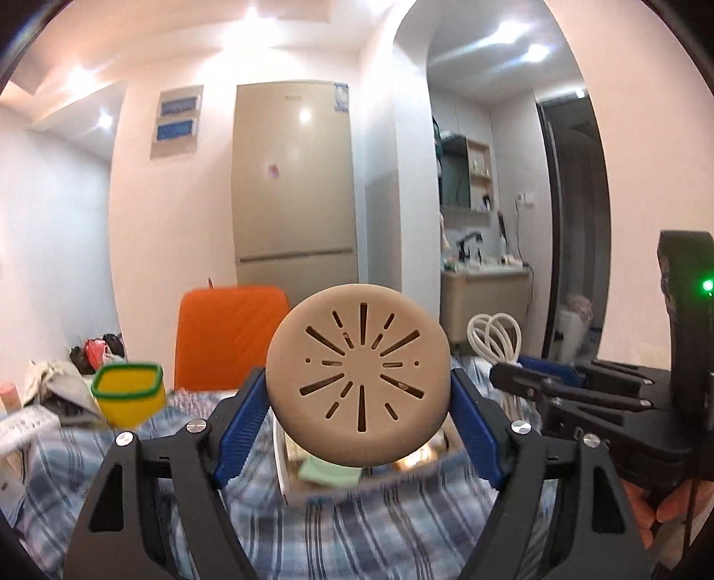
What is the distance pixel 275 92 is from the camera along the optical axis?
909 millimetres

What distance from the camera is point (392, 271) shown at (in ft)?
4.729

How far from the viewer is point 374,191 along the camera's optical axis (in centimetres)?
153.2

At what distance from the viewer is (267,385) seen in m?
0.105

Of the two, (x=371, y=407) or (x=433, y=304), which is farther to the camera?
(x=433, y=304)

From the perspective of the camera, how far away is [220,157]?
4.323 ft

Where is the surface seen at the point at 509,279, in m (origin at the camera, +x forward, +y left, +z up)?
(1.593, -1.006, 0.121)

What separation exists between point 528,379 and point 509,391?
0.015 meters

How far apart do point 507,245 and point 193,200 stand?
230.2 centimetres

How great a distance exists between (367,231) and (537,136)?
1.559 meters

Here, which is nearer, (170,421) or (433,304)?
(170,421)

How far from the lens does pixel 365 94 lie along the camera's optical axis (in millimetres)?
1441

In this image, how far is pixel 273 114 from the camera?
3.066 ft

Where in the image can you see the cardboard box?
[286,464]

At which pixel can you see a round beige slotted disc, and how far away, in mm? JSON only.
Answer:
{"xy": [358, 379], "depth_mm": 105}

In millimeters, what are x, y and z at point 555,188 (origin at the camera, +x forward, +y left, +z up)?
(1508, -1469, 807)

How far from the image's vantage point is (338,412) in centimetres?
9.7

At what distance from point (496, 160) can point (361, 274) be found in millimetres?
1579

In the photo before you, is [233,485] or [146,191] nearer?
[233,485]
